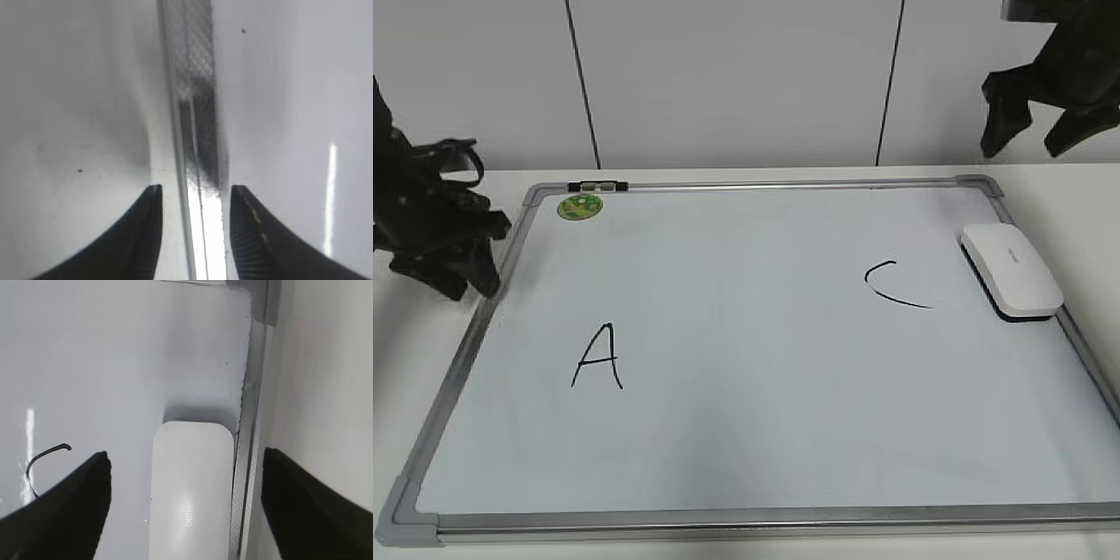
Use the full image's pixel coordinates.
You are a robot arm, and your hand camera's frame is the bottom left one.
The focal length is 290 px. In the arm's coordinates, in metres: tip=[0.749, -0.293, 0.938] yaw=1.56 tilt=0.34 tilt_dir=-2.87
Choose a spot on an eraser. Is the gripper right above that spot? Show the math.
Eraser: at (189, 492)
Where the gripper would land: (196, 425)
Offset right in the image ≈ -0.006 m
Offset up in the image ≈ -0.058 m
Image right, in the arm's axes = (cos(yaw), sin(yaw)) = (cos(1.56), sin(1.56)) = (0.011, 1.000)
Image up, in the arm's axes = (-sin(yaw), cos(yaw)) = (-1.000, 0.011)
Move = offset right × image right + offset up × image up = -0.006 × (0.011, 1.000) + (-0.058) × (-1.000, 0.011) = (0.058, -0.007) m
New position = tip + move = (0.749, -0.293) + (0.058, -0.007) = (0.807, -0.300) m
Length of the move = √(0.058² + (-0.007)²) = 0.058 m
Lined up (within 0.02 m)? 0.058 ≥ 0.02, so no
